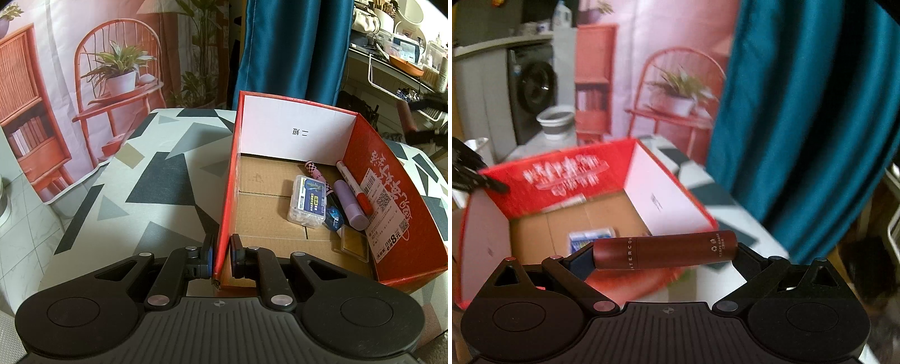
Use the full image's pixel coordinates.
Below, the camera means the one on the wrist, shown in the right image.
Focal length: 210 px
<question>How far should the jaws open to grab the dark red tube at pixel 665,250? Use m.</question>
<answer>0.020 metres</answer>
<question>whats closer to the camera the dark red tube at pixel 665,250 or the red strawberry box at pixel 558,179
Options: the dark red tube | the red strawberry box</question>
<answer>the dark red tube</answer>
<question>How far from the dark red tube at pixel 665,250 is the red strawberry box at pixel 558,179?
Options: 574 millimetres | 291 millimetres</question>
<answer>291 millimetres</answer>
